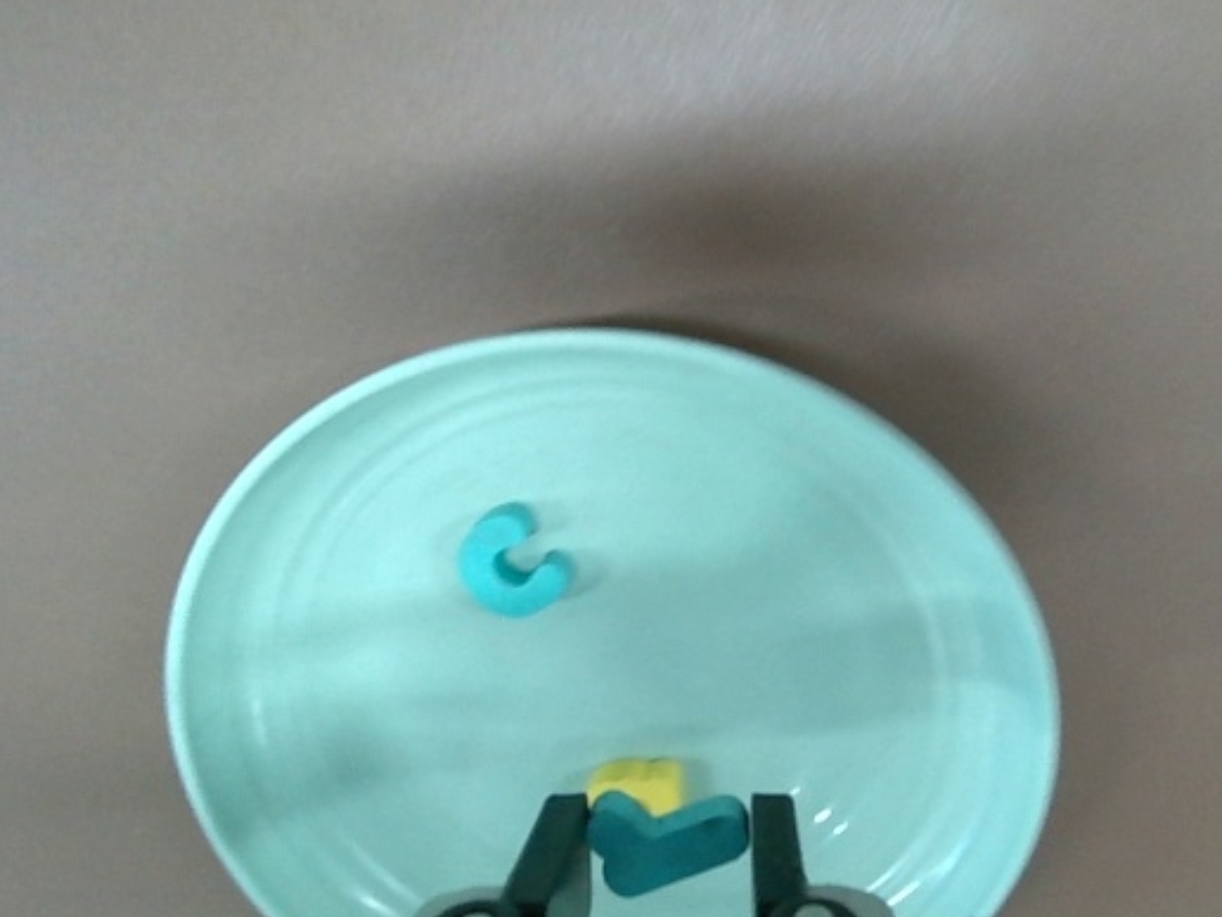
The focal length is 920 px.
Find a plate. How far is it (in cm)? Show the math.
Position in the image: (799, 617)
Edges: (168, 643), (1045, 635)
Span in pixels = sqrt((1045 - 168)**2 + (643 - 635)**2) = 877 px
Real span ~ 18.4 cm
Depth = focal length * real span / span in pixels = 920 * 18.4 / 877 = 19.3 cm
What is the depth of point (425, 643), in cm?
21.5
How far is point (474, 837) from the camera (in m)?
0.234
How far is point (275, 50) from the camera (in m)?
0.174
